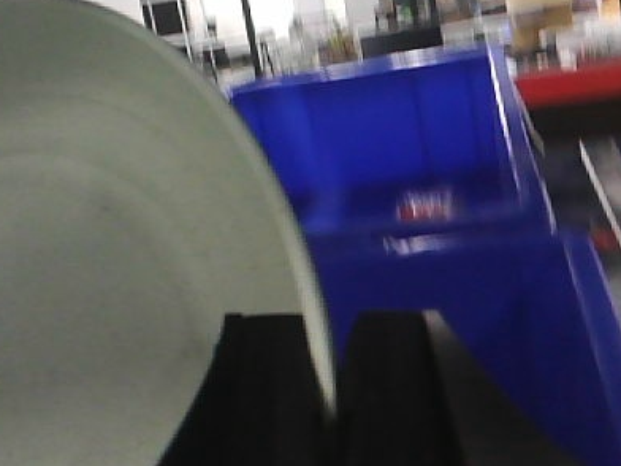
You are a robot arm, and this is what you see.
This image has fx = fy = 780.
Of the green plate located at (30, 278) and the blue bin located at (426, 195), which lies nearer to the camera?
The green plate
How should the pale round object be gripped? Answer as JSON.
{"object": "pale round object", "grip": "pinch the rim", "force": "gentle", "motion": "slow"}
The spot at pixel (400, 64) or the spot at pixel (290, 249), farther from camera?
The spot at pixel (400, 64)
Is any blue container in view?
Yes, there is a blue container behind the pale round object.
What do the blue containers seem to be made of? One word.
Plastic
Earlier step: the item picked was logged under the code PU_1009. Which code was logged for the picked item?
It was PU_1009.
